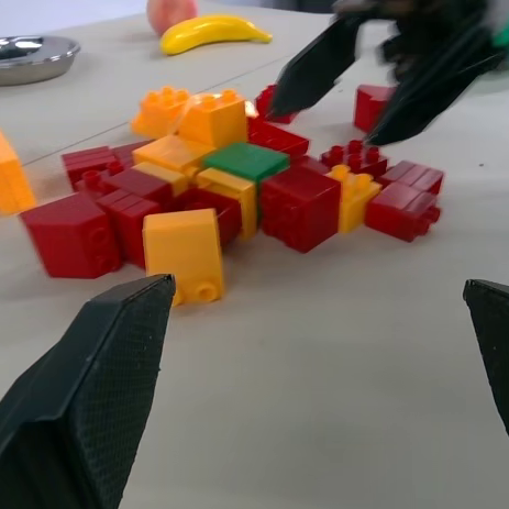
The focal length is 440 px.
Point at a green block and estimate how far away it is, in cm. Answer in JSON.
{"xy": [250, 162], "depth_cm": 24.5}
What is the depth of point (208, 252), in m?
0.194
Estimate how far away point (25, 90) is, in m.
0.454
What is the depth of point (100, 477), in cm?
6.4
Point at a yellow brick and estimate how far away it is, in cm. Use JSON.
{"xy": [181, 241], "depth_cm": 18.9}
